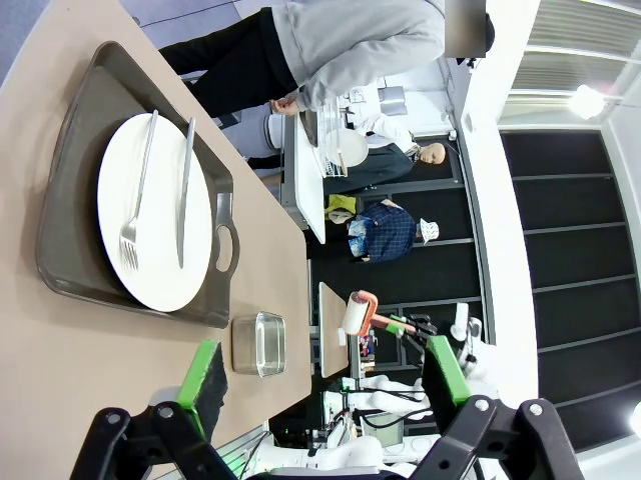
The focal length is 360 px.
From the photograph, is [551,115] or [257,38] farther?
[551,115]

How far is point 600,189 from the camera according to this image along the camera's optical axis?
3445 millimetres

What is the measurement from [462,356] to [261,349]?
1.428 feet

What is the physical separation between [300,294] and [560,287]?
343.1 cm

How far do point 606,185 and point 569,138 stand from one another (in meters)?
0.767

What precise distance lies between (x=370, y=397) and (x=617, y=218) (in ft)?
12.019

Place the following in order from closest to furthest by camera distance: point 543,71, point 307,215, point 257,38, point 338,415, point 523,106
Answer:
1. point 257,38
2. point 307,215
3. point 338,415
4. point 543,71
5. point 523,106

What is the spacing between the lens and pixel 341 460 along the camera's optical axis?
951 millimetres

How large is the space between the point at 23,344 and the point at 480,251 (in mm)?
4210

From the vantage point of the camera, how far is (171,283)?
17.64 inches

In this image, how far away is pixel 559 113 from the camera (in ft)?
12.144

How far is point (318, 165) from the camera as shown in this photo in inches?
74.36

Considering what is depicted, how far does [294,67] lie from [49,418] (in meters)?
1.069

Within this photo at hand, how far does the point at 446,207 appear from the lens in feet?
13.911

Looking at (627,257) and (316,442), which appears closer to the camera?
(316,442)

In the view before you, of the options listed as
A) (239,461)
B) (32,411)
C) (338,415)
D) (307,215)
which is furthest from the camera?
(338,415)

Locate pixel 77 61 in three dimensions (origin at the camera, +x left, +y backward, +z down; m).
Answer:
(0.265, -0.298, -0.201)

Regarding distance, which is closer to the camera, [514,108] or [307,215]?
[307,215]

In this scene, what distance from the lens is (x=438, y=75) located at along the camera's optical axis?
151.72 inches

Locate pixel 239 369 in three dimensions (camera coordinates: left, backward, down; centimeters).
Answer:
(14.6, -63.2, 22.8)

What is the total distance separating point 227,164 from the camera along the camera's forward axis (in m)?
0.708

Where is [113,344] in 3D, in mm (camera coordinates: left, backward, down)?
(226, -346, 109)

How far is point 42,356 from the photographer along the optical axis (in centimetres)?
24.4
